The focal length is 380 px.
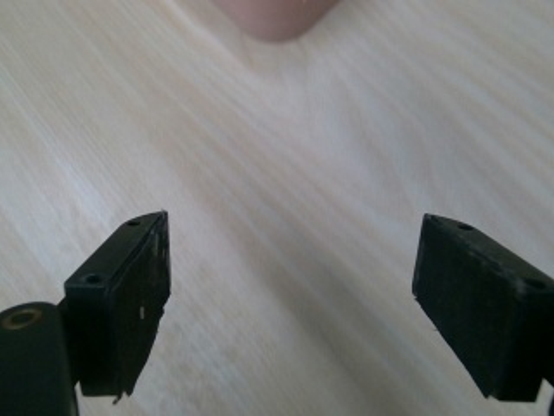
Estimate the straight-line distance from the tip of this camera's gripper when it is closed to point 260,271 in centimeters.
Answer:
4.7

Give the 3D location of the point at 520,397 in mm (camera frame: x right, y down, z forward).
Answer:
(43, 34, 70)

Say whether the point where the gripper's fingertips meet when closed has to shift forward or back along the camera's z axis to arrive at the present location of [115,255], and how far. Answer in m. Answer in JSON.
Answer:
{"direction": "back", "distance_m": 0.041}

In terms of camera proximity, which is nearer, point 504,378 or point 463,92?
point 504,378

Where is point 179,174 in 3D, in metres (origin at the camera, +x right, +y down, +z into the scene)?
(-0.043, -0.015, 0.162)

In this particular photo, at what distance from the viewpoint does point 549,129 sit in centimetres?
15.7

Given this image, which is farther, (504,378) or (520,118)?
(520,118)

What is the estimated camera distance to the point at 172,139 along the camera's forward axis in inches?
6.49

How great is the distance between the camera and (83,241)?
0.524 feet

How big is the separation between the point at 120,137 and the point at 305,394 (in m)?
0.134

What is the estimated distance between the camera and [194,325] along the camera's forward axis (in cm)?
15.3

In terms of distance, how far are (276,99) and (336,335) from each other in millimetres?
102

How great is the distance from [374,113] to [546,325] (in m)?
0.113

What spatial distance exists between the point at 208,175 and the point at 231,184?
0.035 ft

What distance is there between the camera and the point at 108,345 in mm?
64

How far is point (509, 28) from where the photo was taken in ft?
0.537

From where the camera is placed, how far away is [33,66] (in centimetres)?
17.4

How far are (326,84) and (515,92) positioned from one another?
0.252 ft

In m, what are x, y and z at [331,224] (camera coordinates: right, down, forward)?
(0.022, 0.007, 0.156)

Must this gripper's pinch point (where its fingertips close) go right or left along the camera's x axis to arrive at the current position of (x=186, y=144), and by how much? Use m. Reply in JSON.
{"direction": "left", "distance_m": 0.043}

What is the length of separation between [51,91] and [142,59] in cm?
4.7

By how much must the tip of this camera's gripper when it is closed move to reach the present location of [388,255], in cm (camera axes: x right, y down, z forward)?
(4.2, 1.3, 4.0)

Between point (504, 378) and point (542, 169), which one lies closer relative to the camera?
point (504, 378)

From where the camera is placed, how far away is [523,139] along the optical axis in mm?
157

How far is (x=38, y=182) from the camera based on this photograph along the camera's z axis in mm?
165
